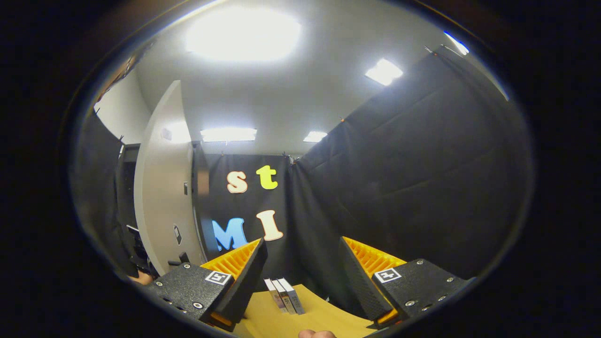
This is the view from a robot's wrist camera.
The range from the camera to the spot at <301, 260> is 42.3 inches.
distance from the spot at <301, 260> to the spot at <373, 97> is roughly 58.5 inches
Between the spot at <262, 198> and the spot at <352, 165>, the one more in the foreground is the spot at <352, 165>.
